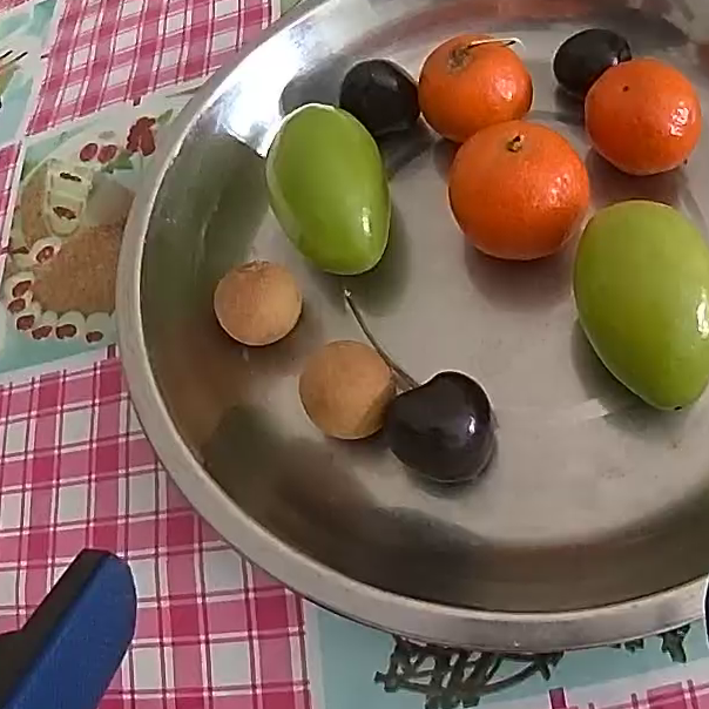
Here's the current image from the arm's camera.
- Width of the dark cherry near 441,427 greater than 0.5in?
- yes
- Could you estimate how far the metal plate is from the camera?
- roughly 6.9in
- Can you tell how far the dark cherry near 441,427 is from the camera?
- roughly 6.8in
